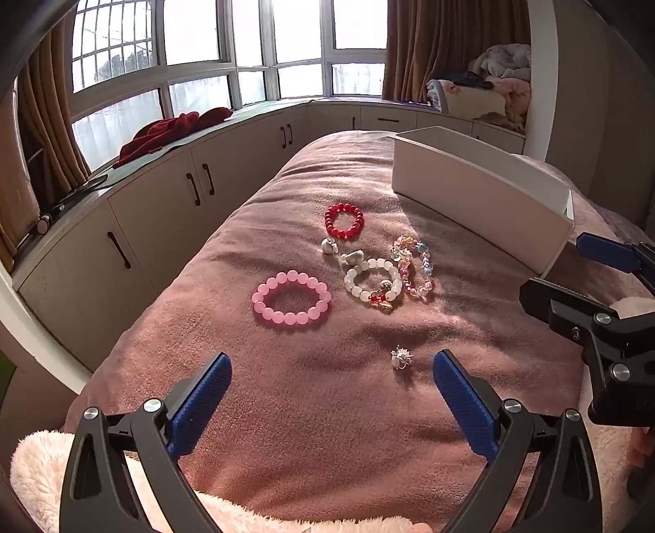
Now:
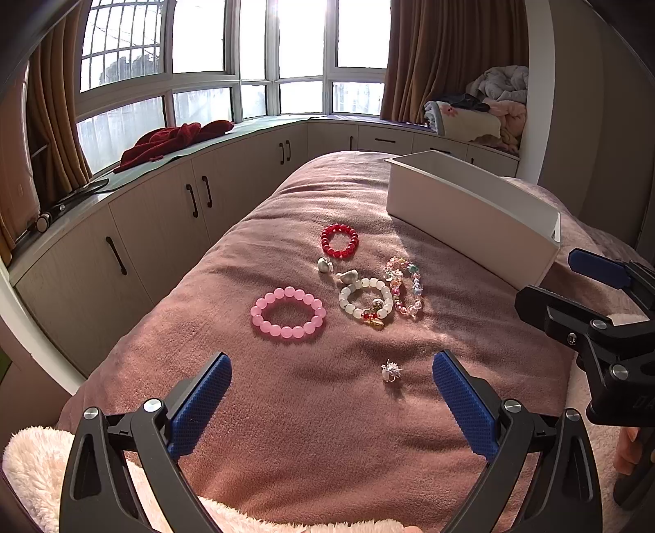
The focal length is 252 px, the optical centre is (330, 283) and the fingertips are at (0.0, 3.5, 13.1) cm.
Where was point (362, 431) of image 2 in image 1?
[371, 423]
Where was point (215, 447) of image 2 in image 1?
[219, 443]
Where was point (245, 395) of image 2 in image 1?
[247, 387]
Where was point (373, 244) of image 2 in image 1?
[379, 222]
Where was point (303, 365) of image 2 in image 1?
[307, 353]
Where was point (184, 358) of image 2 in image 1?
[185, 351]
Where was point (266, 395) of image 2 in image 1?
[269, 387]
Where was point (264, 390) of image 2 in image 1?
[267, 381]
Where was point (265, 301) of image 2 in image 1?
[267, 287]
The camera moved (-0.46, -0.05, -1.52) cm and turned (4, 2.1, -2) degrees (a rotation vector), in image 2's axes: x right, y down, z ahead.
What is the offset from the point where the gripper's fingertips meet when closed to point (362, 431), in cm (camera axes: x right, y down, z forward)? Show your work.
Match in image 1: (371, 423)
Lens distortion: too large to triangulate
Depth by eye: about 18.0 cm
Right of the camera: about 2.6 cm
Down from the camera: about 12.2 cm
Offset = (right, down, depth) - fingertips = (2.6, 12.2, 18.0) - (0.0, 3.5, 13.1) = (2.6, 8.7, 4.9) cm
Would closing now pinch that exact spot? no
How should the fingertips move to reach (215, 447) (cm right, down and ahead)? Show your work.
Match in image 1: (219, 443)
Lens distortion: too large to triangulate
Depth by eye: about 16.2 cm
Right of the camera: about -9.7 cm
Down from the camera: about 13.7 cm
Offset = (right, down, depth) - fingertips = (-9.7, 13.7, 16.2) - (0.0, 3.5, 13.1) = (-9.7, 10.2, 3.1) cm
Would closing now pinch that exact spot? no
